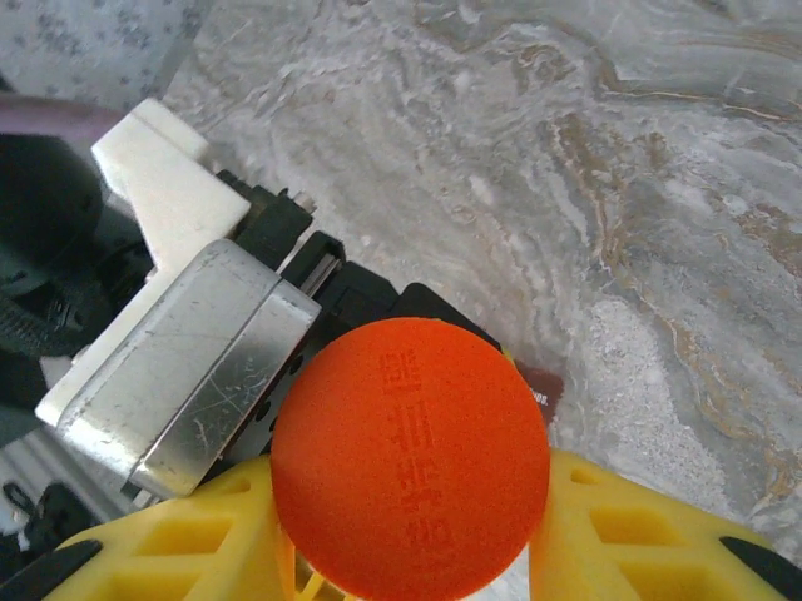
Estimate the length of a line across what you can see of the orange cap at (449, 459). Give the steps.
Actual size: about 4.4 cm
Endpoints: (272, 459), (548, 459)
Apparent size = 548 - 272 = 276 px
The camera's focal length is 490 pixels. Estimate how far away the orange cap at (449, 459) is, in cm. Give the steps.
Depth = focal length * actual size / apparent size = 490 * 4.4 / 276 = 7.8 cm
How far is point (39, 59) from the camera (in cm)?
54.2
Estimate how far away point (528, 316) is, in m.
0.39
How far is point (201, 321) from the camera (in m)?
0.08
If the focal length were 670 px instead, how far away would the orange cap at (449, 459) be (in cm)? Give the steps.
Depth = focal length * actual size / apparent size = 670 * 4.4 / 276 = 10.7 cm
